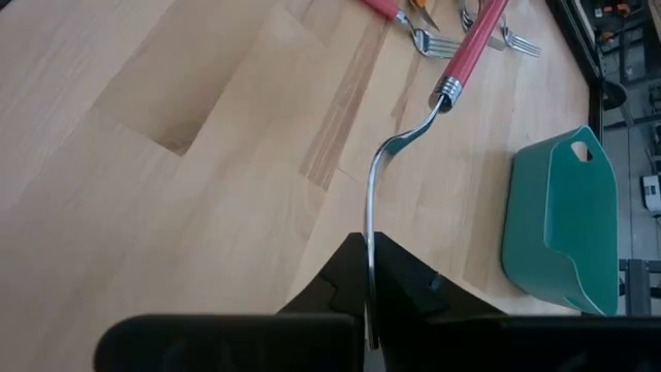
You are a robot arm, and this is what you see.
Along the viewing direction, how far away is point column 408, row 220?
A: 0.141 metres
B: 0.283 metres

B

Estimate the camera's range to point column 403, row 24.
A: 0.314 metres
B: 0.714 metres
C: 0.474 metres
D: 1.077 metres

A

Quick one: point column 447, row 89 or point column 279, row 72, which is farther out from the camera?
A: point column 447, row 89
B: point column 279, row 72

B

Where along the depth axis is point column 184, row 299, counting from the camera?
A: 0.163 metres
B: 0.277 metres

A

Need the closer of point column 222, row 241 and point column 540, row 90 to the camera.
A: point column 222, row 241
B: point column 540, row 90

A

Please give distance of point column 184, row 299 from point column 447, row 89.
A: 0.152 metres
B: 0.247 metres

A

